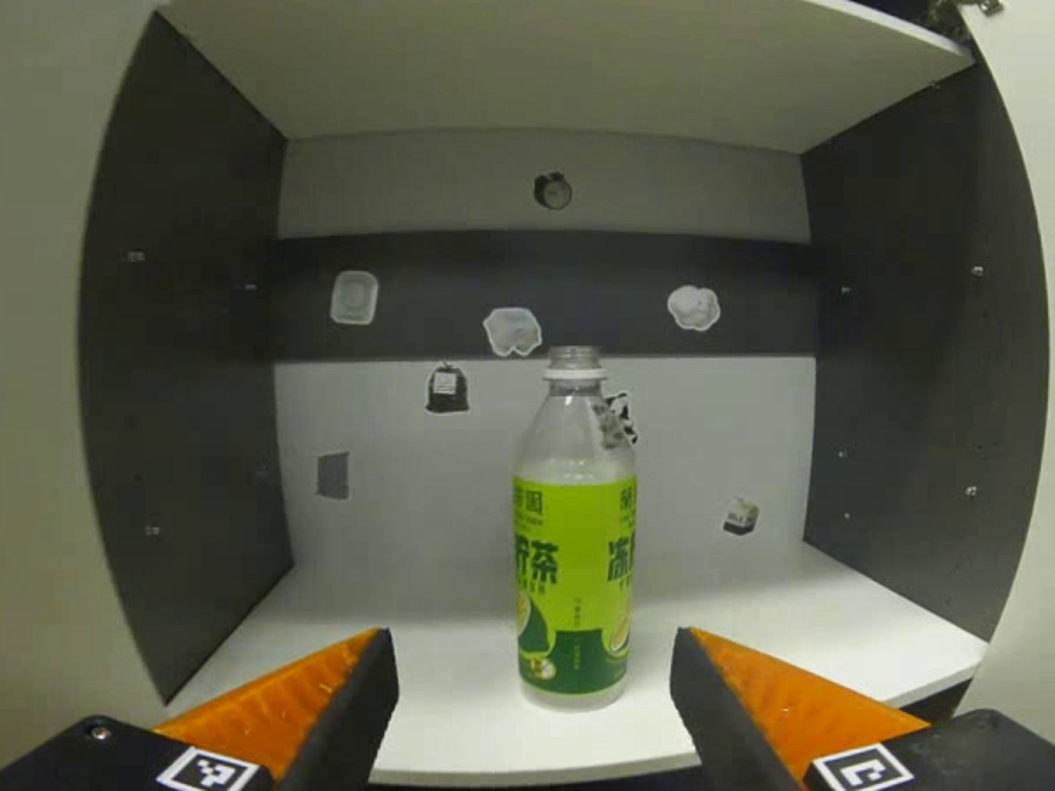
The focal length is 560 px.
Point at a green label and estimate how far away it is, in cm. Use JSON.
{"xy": [572, 515], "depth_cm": 24.0}
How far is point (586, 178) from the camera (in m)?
0.444
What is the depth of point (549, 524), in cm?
24.2
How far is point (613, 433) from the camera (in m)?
0.254
